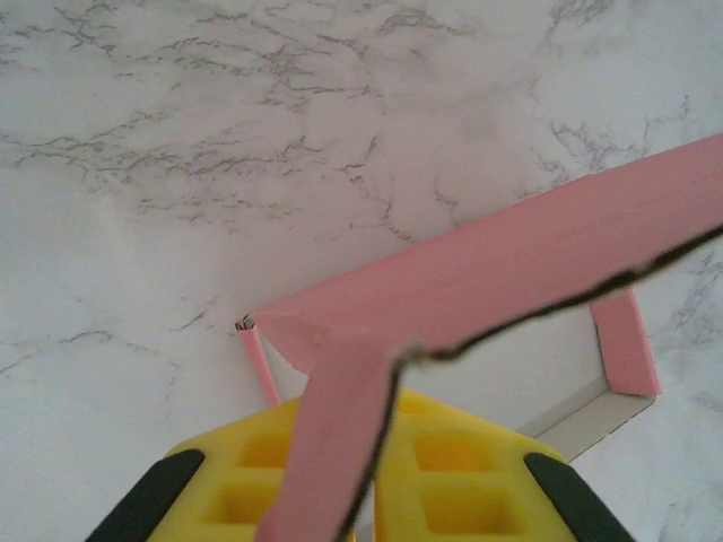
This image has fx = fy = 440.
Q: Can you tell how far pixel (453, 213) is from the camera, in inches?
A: 9.9
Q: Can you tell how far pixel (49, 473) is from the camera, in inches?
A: 6.8
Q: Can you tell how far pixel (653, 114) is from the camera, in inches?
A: 12.8
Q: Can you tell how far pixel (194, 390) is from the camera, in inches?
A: 7.7
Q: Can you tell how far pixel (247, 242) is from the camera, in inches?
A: 8.2
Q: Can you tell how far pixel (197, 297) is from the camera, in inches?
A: 7.8
